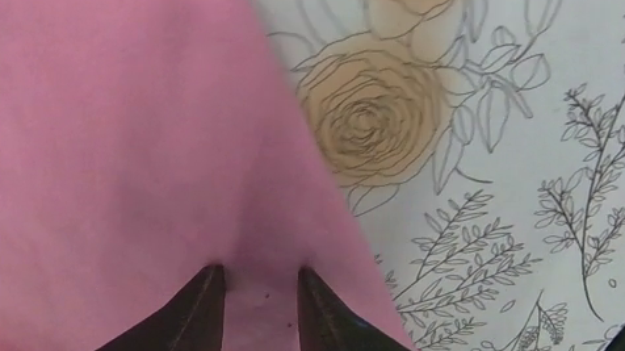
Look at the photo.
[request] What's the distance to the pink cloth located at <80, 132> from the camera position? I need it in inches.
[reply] The camera is separated from the pink cloth located at <80, 132> by 4.9 inches.
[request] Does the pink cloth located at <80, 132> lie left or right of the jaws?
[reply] Relative to my fingers, the pink cloth located at <80, 132> is on my left.
